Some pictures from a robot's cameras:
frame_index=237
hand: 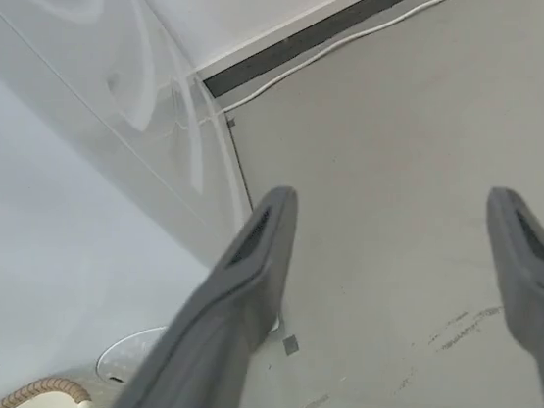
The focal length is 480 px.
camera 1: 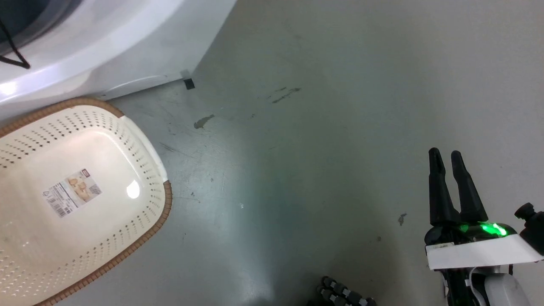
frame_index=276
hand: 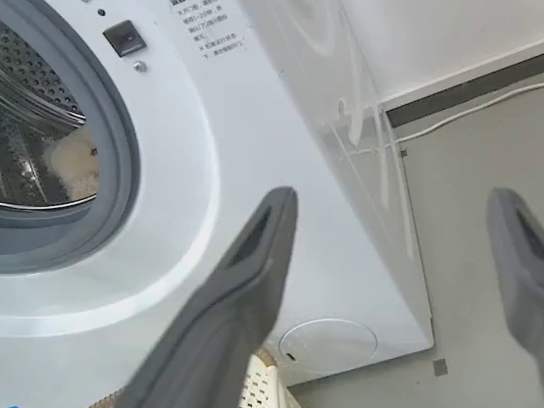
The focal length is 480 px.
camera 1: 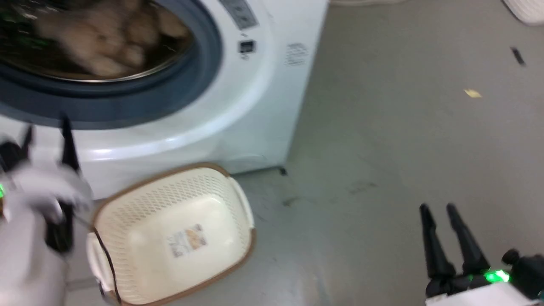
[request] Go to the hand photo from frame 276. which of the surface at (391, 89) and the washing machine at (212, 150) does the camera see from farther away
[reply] That would be the surface at (391, 89).
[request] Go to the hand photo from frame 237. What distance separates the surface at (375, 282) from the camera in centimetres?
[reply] Close to 57.5 cm.
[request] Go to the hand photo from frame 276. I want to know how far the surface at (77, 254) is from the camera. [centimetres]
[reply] About 52.8 cm from the camera.
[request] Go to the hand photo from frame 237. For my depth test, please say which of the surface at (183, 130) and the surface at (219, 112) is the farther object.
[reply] The surface at (219, 112) lies farther out.
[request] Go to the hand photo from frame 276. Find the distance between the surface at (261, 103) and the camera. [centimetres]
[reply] I'd estimate 36.8 cm.
